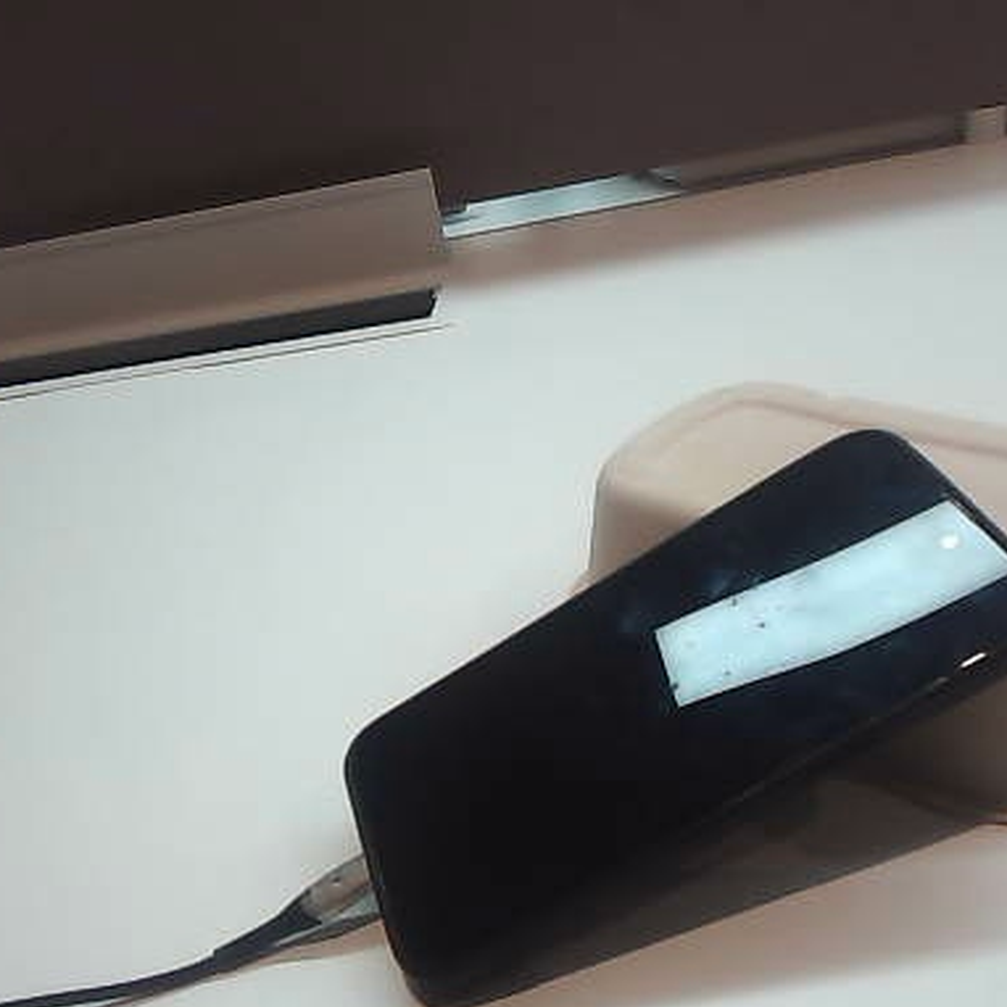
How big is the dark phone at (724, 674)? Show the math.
Real span ≈ 16.1 cm
Opposite edges: (377, 895), (978, 514)
Apparent span = √((978 − 377)² + (895 − 514)²) = 712 px
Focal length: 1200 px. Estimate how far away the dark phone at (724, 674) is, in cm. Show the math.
Depth = focal length × real span ÷ apparent span = 1200 × 16.1 ÷ 712 = 27.1 cm
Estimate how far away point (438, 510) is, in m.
0.464
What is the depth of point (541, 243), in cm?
71.2
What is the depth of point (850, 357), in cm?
50.1
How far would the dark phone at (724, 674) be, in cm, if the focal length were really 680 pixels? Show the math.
Depth = focal length × real span ÷ apparent span = 680 × 16.1 ÷ 712 = 15.4 cm
